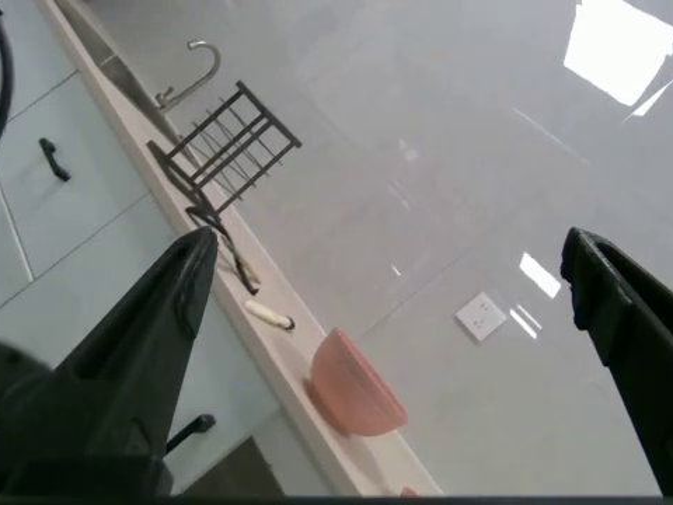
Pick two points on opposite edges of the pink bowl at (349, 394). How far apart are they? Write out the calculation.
True size ≈ 12.2 cm
Edge pixels: (316, 351), (381, 434)
Size in pixels = sqrt((381 - 316)^2 + (434 - 351)^2) = 105 px
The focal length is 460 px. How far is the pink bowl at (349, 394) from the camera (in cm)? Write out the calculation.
Distance from the camera = focal length * true size / size in pixels = 460 * 12.2 / 105 = 53.4 cm
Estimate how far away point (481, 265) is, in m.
1.13
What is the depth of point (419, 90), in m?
1.40
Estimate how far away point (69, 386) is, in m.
0.07
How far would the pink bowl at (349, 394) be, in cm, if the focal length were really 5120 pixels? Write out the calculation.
Distance from the camera = focal length * true size / size in pixels = 5120 * 12.2 / 105 = 594.9 cm
